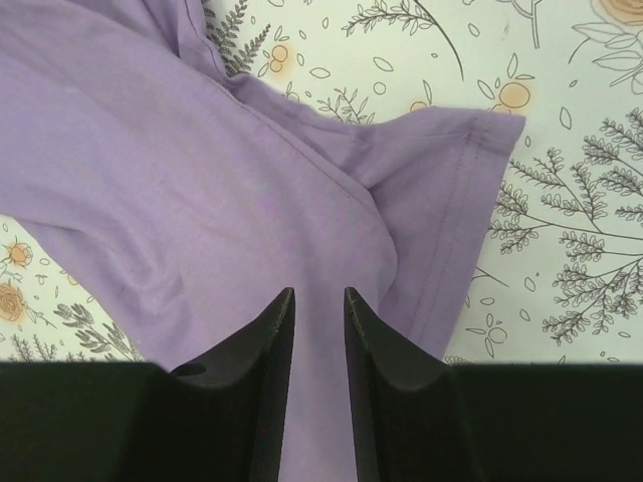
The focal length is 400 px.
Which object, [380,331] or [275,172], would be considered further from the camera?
[275,172]

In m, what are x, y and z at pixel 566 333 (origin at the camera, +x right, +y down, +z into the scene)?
(0.115, 0.042, 0.184)

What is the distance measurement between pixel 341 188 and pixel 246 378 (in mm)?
133

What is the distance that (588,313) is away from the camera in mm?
181

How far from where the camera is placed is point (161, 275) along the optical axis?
23.8cm

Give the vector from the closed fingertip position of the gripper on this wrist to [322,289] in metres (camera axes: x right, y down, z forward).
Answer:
(0.001, 0.003, 0.045)

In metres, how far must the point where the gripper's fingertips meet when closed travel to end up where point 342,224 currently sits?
0.050

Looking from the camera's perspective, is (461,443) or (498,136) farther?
(498,136)

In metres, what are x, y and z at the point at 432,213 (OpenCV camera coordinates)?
(0.053, -0.015, 0.191)

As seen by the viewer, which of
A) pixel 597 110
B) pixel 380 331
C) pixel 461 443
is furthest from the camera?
pixel 597 110

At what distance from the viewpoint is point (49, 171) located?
0.823ft

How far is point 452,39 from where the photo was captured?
0.182 metres

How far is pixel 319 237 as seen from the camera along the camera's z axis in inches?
7.50

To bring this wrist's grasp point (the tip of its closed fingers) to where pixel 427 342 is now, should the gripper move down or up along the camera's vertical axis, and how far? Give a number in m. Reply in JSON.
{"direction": "down", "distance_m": 0.030}

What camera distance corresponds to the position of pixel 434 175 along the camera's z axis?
187 millimetres

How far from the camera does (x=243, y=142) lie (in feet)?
0.631

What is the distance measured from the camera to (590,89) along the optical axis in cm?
17.0

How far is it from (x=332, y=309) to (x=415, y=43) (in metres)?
0.134

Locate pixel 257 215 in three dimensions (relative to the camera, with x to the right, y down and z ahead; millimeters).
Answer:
(-32, -15, 195)

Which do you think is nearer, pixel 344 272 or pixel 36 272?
pixel 344 272

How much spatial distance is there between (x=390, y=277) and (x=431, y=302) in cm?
2.6

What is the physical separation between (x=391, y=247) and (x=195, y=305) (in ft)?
0.377

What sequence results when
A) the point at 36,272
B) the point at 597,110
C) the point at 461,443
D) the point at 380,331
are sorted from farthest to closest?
1. the point at 36,272
2. the point at 597,110
3. the point at 380,331
4. the point at 461,443

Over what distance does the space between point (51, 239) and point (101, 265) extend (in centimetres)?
4.4

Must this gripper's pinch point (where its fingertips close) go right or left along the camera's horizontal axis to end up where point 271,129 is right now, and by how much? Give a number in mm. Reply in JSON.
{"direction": "left", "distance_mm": 23}

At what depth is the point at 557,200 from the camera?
17.8 centimetres

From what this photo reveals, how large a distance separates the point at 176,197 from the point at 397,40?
0.139 meters
